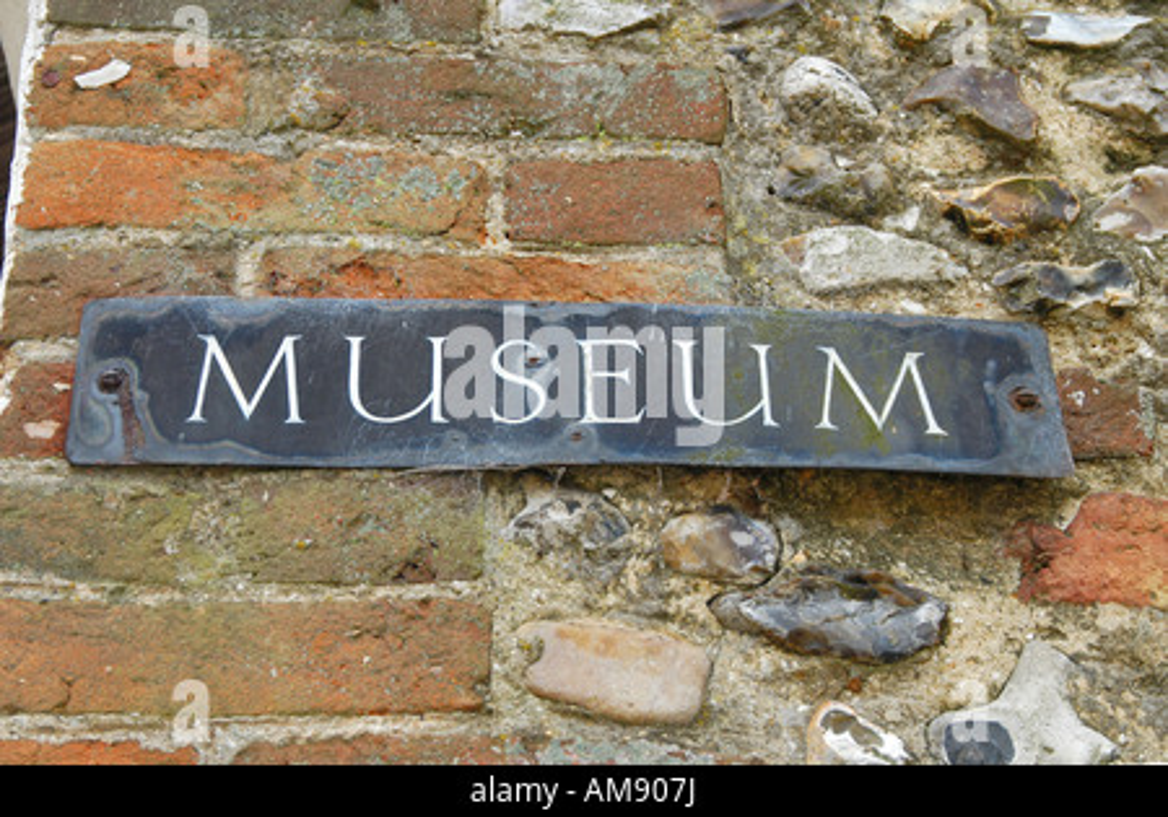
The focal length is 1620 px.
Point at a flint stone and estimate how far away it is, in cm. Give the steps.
Position in the image: (839, 615)
Edge pixels: (712, 605), (946, 623)
Apparent span = sqrt((946 - 712)**2 + (623 - 605)**2) = 235 px
Physical span ~ 10.9 cm
Distance = focal length * physical span / apparent span = 1620 * 10.9 / 235 = 75.1 cm
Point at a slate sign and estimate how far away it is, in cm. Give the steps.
Position in the image: (559, 385)
Edge pixels: (76, 385), (1057, 400)
Apparent span = sqrt((1057 - 76)**2 + (400 - 385)**2) = 981 px
Physical span ~ 45.9 cm
Distance = focal length * physical span / apparent span = 1620 * 45.9 / 981 = 75.8 cm
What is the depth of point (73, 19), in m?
0.825
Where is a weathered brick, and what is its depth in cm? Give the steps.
Position in the image: (481, 281)
Edge pixels: (263, 271), (725, 286)
Apparent span = sqrt((725 - 263)**2 + (286 - 271)**2) = 462 px
Physical span ~ 22.6 cm
Distance = focal length * physical span / apparent span = 1620 * 22.6 / 462 = 79.2 cm
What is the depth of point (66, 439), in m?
0.750
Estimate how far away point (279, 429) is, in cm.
74.7
